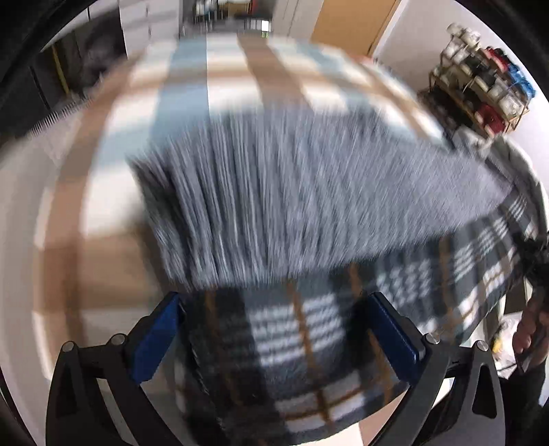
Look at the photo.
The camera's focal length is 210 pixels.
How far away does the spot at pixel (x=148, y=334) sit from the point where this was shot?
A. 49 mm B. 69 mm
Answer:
B
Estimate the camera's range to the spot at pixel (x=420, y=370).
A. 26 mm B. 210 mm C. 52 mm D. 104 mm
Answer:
C
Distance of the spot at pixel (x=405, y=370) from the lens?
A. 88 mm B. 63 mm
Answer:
B
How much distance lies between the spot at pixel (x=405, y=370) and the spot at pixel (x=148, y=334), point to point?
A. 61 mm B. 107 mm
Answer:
B
